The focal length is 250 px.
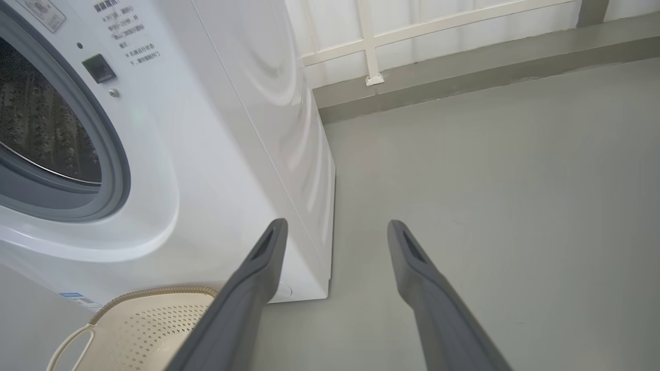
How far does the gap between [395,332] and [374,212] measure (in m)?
0.261

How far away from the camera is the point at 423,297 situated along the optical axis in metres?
0.068

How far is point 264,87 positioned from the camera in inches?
12.77

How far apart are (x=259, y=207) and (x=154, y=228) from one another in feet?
0.593

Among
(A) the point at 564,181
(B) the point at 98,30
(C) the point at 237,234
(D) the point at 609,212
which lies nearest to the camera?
(B) the point at 98,30

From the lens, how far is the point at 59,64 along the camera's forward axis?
0.212 m

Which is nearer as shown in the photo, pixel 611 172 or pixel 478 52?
pixel 611 172

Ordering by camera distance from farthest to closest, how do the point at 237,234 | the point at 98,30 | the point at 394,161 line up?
1. the point at 394,161
2. the point at 237,234
3. the point at 98,30

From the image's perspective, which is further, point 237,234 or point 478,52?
point 478,52

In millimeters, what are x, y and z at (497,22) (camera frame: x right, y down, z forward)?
(608, -597, 889)

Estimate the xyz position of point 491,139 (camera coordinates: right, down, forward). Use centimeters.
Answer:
(43.3, -12.5, 67.3)

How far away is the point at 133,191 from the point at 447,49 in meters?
1.091

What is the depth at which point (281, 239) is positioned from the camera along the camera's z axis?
0.095 m

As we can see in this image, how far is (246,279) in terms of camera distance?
0.241 ft

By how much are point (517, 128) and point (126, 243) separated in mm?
918

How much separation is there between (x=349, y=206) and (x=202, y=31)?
1.568 ft

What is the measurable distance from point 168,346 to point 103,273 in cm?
19.6

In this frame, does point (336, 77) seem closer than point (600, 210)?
No

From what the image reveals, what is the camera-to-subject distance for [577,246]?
0.396 meters

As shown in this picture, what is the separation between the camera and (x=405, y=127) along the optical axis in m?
0.845

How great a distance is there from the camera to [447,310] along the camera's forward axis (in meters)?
0.061

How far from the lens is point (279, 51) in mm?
402

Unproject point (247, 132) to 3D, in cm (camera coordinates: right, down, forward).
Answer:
(-8.9, -5.6, 26.7)
